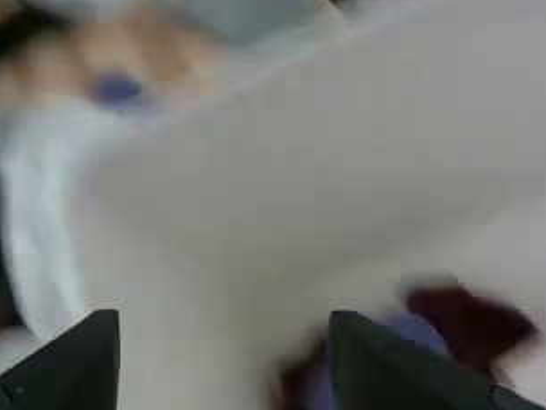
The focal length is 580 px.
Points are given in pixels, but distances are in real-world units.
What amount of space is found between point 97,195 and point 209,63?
373 millimetres

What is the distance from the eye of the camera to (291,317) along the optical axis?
0.371m

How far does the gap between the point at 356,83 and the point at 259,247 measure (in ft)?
0.378

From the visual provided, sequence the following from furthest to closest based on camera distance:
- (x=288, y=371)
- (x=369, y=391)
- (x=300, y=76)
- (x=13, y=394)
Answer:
(x=288, y=371) > (x=300, y=76) > (x=369, y=391) > (x=13, y=394)

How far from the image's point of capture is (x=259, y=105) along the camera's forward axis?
20.9 cm

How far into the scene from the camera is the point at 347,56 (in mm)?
204

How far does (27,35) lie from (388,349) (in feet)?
2.192

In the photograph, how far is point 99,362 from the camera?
0.267 ft

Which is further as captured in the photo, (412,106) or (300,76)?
(412,106)

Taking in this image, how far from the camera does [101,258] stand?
204 millimetres

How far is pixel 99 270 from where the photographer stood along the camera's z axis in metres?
0.198

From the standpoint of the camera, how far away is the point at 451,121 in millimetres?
263

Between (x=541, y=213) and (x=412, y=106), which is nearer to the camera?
(x=412, y=106)

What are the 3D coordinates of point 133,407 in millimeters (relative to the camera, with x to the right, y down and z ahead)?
(-45, 65, 179)

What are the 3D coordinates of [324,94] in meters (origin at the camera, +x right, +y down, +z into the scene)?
(0.017, -0.039, 0.217)

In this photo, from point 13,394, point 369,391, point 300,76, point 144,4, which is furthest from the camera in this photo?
point 144,4

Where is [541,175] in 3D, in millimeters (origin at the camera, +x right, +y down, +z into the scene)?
(142, -15, 341)

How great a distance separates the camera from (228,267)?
31.7 cm

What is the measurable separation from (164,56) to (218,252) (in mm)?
338

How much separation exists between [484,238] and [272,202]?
0.161 metres

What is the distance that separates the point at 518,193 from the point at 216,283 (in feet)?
0.581

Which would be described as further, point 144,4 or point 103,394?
point 144,4

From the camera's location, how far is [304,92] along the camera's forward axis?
0.212 m
